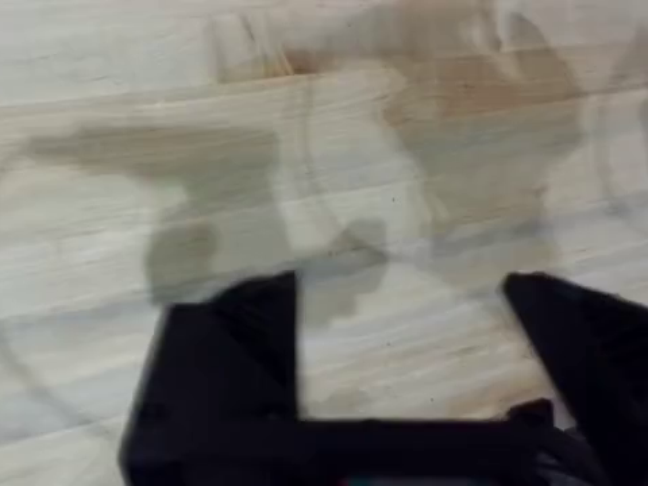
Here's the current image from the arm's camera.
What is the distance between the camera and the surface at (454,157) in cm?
The estimated depth of the surface at (454,157) from the camera is 42cm.
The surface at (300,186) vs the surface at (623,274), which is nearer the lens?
Weighing the surface at (300,186) against the surface at (623,274) for camera distance, the nearer is the surface at (300,186).
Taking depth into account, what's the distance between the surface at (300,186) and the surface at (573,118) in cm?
The surface at (573,118) lies at a distance from the surface at (300,186) of about 26cm.
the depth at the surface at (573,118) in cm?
The photo places the surface at (573,118) at a depth of 45cm.
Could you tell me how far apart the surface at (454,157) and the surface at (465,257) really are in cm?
The real-world distance between the surface at (454,157) and the surface at (465,257) is approximately 9cm.
